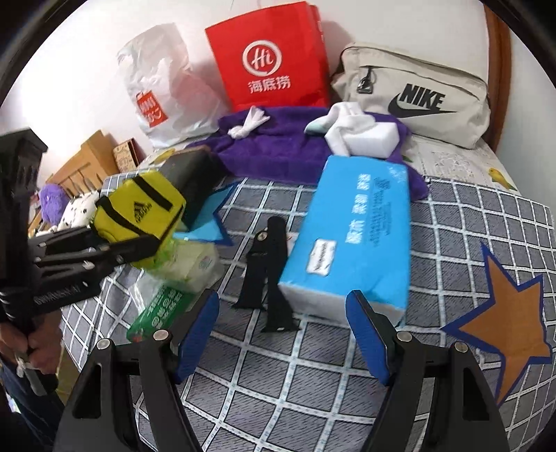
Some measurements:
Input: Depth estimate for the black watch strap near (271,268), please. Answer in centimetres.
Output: Approx. 20.6 cm
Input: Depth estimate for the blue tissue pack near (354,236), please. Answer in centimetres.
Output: Approx. 14.5 cm
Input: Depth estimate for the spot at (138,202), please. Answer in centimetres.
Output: Approx. 17.2 cm
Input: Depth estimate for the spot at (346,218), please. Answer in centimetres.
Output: Approx. 15.7 cm
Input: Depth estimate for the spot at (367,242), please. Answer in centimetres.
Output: Approx. 14.0 cm
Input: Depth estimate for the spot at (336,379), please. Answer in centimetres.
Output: Approx. 13.5 cm
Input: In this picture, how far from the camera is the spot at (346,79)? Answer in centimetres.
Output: Approx. 33.8 cm
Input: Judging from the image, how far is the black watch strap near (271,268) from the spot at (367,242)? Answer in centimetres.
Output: Approx. 9.9 cm
